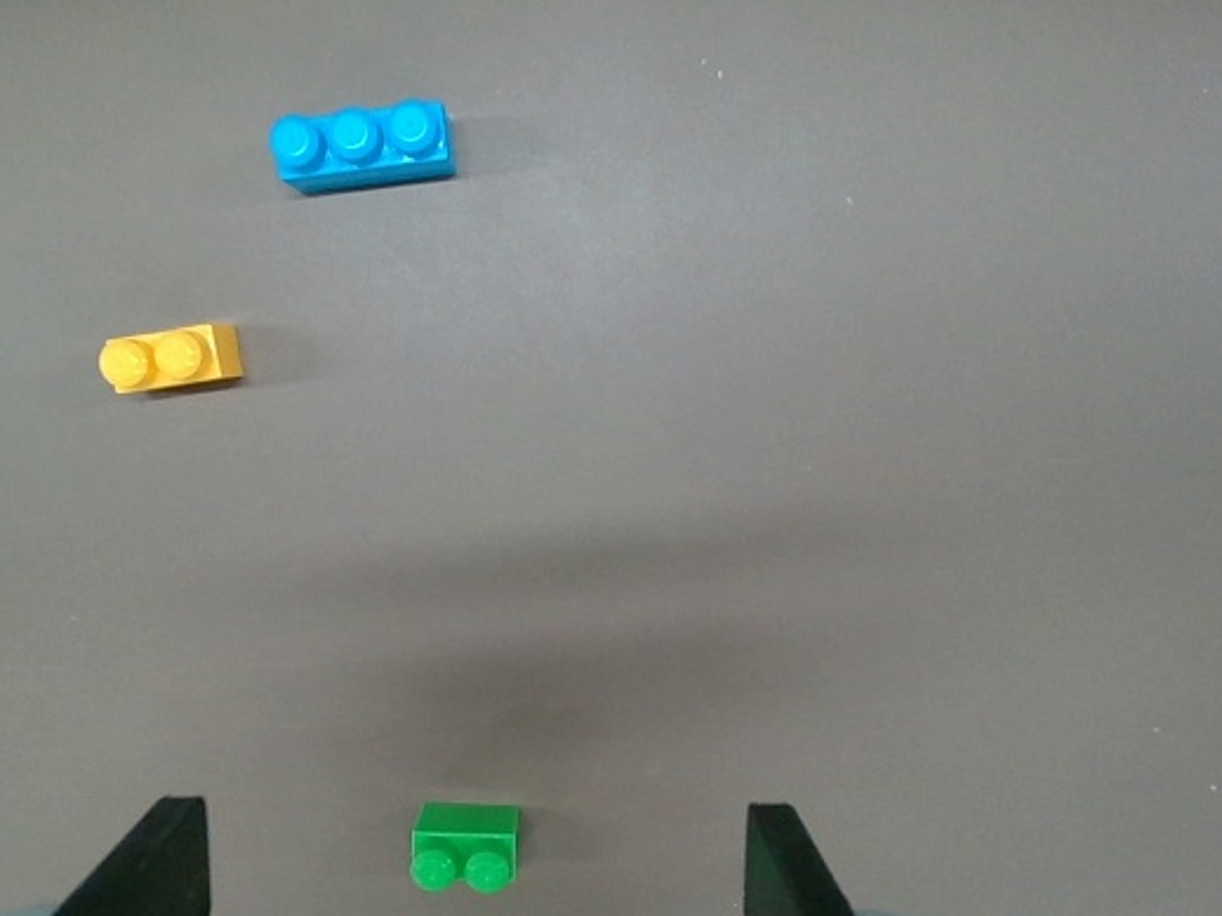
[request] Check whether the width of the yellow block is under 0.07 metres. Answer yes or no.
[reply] yes
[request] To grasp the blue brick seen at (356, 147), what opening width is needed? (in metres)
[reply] 0.044
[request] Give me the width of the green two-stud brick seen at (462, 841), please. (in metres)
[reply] 0.043
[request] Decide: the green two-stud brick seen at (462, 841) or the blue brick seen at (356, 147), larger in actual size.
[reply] blue brick
